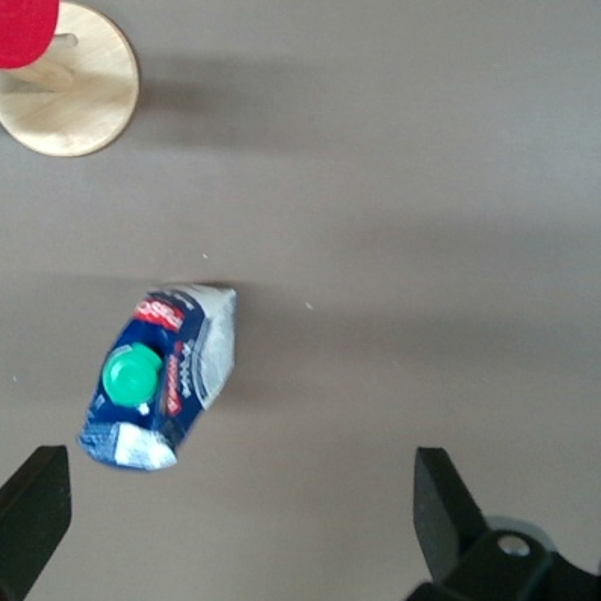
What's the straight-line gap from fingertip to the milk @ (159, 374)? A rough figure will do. about 18 centimeters
